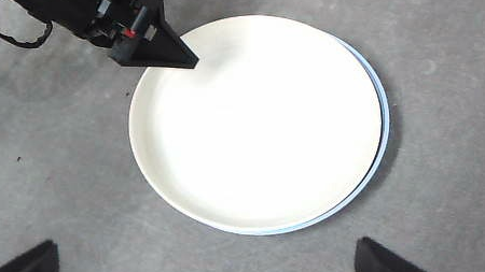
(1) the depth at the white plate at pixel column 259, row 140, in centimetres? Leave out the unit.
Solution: 41.6
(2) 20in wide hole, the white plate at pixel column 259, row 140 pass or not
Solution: yep
